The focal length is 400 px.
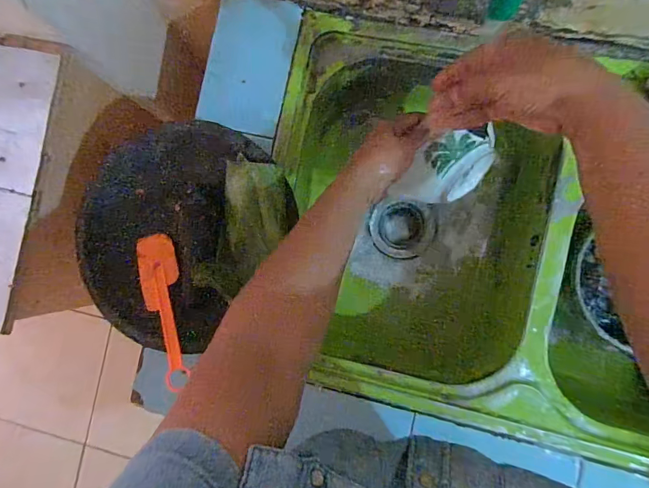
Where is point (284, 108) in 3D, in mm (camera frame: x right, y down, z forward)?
(-54, -181, 537)

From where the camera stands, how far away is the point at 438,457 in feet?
1.056

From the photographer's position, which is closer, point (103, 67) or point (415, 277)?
point (103, 67)

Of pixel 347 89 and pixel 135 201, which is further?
pixel 347 89

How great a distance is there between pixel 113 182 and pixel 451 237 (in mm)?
517

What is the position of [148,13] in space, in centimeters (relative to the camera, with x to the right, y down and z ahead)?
(-26.8, -34.9, 59.3)

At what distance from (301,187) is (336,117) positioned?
0.107 meters

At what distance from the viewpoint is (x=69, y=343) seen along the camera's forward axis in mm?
1585

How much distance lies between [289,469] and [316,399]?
0.267 metres

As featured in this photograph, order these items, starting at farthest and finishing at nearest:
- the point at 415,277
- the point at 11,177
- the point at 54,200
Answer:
the point at 415,277 > the point at 54,200 > the point at 11,177

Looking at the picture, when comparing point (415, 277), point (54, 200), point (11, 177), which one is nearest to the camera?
point (11, 177)

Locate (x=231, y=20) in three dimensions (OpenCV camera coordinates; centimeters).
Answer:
(-12.5, -30.2, 53.4)

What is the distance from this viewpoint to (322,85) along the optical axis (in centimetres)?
54.5

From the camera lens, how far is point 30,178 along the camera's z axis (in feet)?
1.477

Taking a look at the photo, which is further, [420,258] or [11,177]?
[420,258]

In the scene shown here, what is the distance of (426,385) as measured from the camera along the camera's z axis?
1.746 ft

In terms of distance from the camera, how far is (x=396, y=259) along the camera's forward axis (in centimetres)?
69.8

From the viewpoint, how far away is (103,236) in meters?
0.483

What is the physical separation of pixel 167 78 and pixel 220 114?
0.697 ft

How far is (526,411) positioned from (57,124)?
0.674 meters

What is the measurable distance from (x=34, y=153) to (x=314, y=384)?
1.443 ft

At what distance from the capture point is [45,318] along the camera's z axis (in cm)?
149.1

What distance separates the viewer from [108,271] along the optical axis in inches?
19.04
